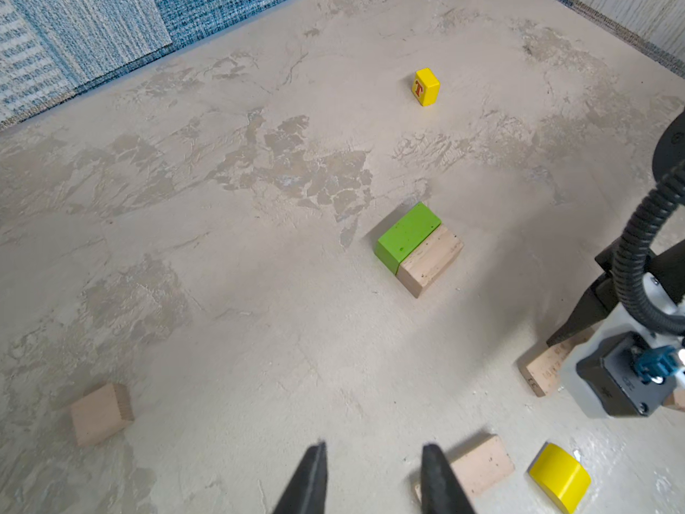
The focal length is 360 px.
Q1. Side offset from my fingertips to the small tan cube near (100, 413)?
1: right: 20 cm
2: left: 20 cm
A1. 2

Q2. tcp to the tan block near (484, 465) along the approach axis, how far
1: 2 cm
2: 10 cm
3: 1 cm
4: 5 cm
A2. 2

Q3. How far in the gripper's pointing direction does the small tan cube near (100, 413) lie beyond the fingertips?
1: 21 cm
2: 12 cm
A3. 2

Q4. Please say distance from gripper finger tip until the lime-green brick.
1: 39 cm
2: 26 cm
A4. 2

